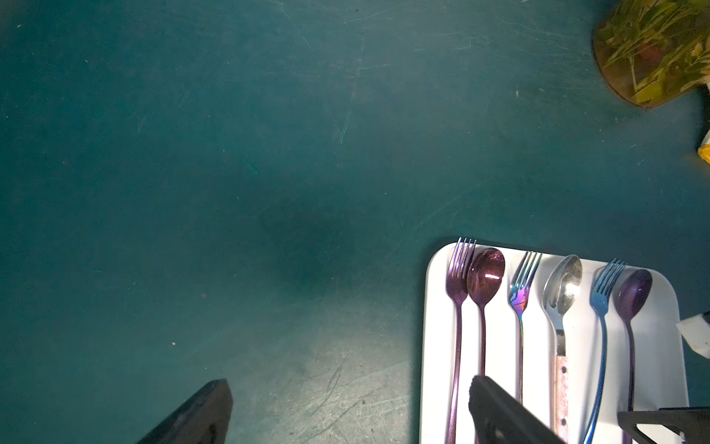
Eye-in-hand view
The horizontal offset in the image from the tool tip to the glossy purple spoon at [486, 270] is 13 cm to the right.
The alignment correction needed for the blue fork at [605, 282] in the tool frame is 29 cm to the right and 8 cm down.
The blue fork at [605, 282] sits 34 cm from the gripper's fingertips.
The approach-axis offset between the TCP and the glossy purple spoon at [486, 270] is 14 cm.
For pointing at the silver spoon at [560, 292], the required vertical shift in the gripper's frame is down.
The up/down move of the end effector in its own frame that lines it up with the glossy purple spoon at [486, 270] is 5 cm down.
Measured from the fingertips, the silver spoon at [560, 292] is 27 cm away.
